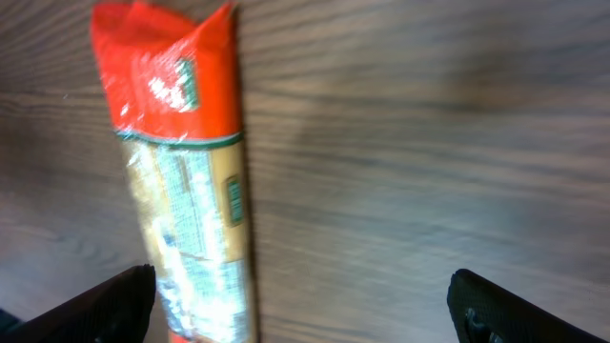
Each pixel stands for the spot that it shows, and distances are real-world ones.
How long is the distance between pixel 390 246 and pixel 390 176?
42 mm

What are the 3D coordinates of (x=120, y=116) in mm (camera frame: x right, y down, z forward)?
(-99, -29, 168)

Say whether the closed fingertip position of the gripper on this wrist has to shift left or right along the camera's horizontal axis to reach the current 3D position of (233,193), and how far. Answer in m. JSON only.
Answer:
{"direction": "left", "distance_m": 0.040}

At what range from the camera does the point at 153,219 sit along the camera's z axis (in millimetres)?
201

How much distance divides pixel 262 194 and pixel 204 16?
106mm

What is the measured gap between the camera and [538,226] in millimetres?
135

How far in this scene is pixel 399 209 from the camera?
16.0cm

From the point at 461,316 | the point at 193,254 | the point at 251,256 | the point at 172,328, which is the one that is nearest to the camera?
the point at 461,316

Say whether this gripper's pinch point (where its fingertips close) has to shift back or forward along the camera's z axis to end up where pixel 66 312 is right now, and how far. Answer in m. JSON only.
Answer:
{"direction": "back", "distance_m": 0.031}

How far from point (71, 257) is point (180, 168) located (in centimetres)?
30.3

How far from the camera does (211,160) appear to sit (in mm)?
166

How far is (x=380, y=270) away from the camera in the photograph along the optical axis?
0.180 m

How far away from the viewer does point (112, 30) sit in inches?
6.31

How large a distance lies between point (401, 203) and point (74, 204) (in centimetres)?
31.6

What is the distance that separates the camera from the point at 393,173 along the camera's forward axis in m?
0.154

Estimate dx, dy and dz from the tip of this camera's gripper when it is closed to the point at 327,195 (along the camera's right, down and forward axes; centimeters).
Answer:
(1.5, -2.0, 8.0)

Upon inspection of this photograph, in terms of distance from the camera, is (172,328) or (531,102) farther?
(172,328)

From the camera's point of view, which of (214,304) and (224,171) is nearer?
(224,171)

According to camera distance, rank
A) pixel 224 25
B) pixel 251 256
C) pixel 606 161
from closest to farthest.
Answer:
1. pixel 606 161
2. pixel 224 25
3. pixel 251 256

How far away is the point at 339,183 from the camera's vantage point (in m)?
0.168

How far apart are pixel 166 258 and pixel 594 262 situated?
0.236 metres

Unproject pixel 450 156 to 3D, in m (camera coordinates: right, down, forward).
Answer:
(0.067, -0.006, 0.139)

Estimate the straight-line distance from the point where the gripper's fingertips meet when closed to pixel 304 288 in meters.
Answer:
0.127

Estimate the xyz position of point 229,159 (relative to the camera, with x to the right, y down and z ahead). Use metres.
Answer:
(-0.040, -0.006, 0.172)

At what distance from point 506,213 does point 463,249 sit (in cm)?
2.7

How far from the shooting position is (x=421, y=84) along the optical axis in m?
0.132

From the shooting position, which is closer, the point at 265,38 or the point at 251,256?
the point at 265,38
